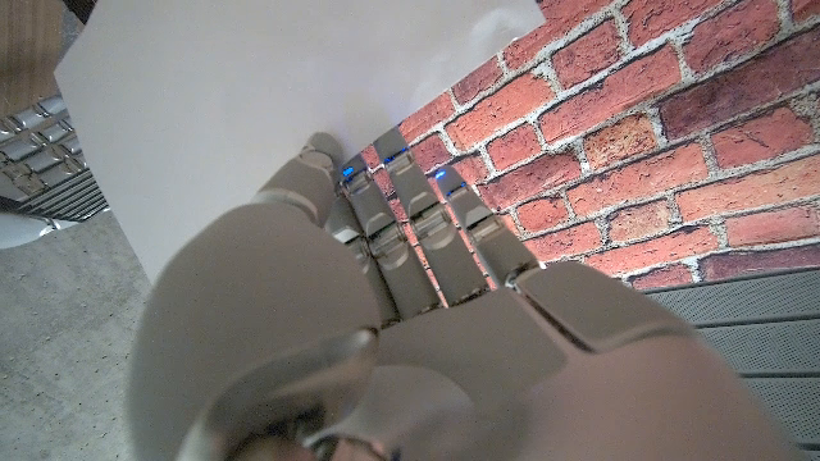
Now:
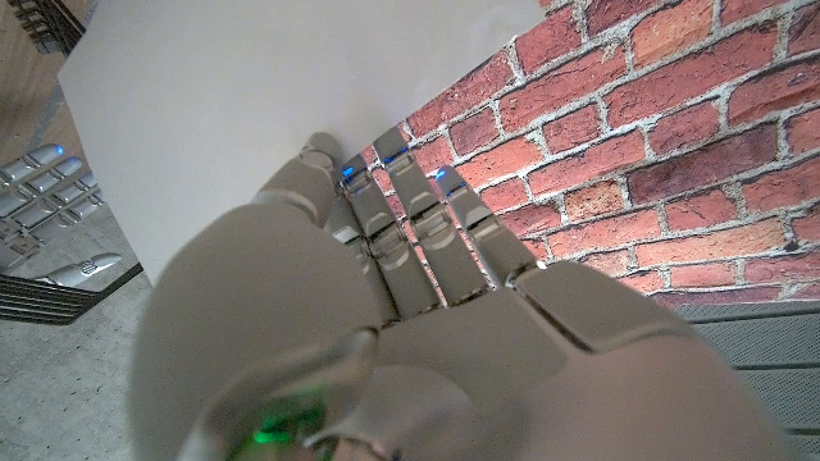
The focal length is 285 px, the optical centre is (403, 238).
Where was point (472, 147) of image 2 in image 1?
[473, 93]
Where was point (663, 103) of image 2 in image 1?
[699, 3]
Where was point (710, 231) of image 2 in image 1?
[777, 163]
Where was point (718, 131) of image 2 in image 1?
[778, 30]
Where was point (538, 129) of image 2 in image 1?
[547, 61]
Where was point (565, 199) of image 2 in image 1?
[585, 143]
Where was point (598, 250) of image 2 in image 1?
[630, 203]
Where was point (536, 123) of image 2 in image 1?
[543, 54]
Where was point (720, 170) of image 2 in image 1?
[786, 82]
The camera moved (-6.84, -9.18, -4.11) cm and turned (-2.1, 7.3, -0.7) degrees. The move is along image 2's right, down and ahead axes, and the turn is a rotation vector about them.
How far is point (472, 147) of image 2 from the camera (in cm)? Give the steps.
In image 1: (473, 93)
Lens distortion: small, but non-square pixels can throw off triangulation
Estimated depth ≈ 53.9 cm
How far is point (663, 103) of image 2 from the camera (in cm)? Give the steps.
In image 1: (699, 3)
Lens distortion: small, but non-square pixels can throw off triangulation
Estimated depth ≈ 43.8 cm
